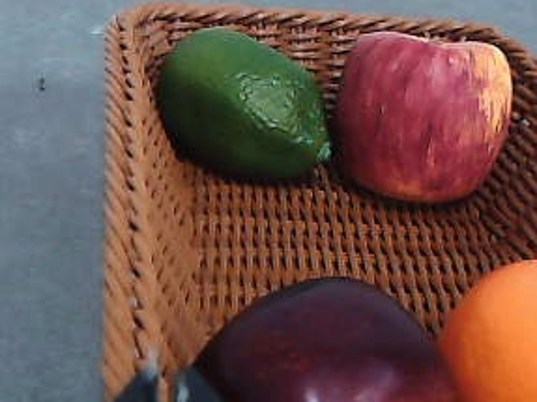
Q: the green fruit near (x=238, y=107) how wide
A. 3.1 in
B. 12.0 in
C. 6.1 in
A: A.
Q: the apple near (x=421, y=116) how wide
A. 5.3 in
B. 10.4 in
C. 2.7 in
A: C.
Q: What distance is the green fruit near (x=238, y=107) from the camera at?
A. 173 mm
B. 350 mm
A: B.
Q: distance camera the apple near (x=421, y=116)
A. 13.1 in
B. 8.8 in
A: A.
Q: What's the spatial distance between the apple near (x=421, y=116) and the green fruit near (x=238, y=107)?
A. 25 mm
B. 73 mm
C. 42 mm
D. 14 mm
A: B.
